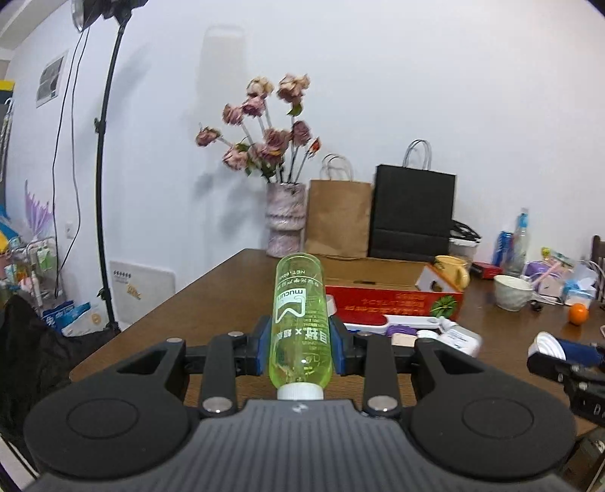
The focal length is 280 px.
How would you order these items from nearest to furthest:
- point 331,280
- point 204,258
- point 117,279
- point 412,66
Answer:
point 331,280, point 412,66, point 204,258, point 117,279

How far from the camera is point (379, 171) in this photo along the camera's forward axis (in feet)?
2.67

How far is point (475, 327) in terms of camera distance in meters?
0.49

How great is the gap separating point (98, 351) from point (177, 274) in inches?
33.14

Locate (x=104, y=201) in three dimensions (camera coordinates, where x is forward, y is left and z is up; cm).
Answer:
(113.4, 96.9, 25.2)

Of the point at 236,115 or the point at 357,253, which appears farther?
the point at 357,253

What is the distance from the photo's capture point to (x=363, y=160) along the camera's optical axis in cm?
90.8

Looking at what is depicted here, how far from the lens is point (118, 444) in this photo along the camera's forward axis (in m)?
0.04

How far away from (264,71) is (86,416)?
110.5 centimetres

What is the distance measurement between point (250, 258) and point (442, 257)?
0.59 m

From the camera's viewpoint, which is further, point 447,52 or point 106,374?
point 447,52

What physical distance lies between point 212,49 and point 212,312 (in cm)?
103.1

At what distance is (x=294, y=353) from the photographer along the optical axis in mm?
123

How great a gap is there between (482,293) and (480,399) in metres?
0.80

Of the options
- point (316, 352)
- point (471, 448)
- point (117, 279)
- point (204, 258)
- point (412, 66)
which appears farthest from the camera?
point (117, 279)

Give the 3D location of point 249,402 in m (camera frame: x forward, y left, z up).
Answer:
(0.060, 0.012, -0.036)

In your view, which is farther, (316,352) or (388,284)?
(388,284)

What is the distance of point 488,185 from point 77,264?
6.727 feet

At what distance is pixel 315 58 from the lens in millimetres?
843

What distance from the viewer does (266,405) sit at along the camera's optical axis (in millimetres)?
60

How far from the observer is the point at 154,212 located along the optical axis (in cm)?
109.5

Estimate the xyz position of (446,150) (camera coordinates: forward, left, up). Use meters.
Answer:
(0.843, -0.504, 0.356)

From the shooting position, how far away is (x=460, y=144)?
2.711ft
